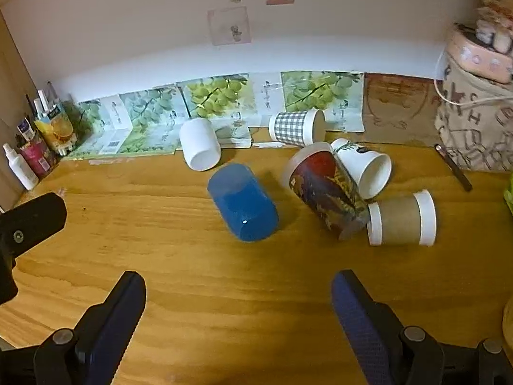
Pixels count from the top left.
Q1. Along the image's horizontal, which way should someone push the plain white cup located at x=199, y=144 to move it toward the patterned cup located at x=324, y=190, left or right?
A1. right

Q2. Moving the plain white cup located at x=199, y=144 only sideways to close the gap with the brown cup located at x=402, y=218, does it go right or left?
A2. right

Q3. In this frame rotated by 180 degrees, is the checked cup located at x=294, y=126 to the right or left of the brown cup located at x=402, y=218?
A3. right

Q4. Picture this frame reflected across its vertical center line. On which side of the blue cup located at x=243, y=209, left or right, does the patterned cup located at x=324, y=190 land?
A4. left

Q5. A robot ignoring depth compares the image sizes of the checked cup located at x=294, y=126 and the brown cup located at x=402, y=218. Would it overestimate or underestimate the true size of the checked cup located at x=294, y=126 relative to the brown cup located at x=402, y=218?
A5. underestimate

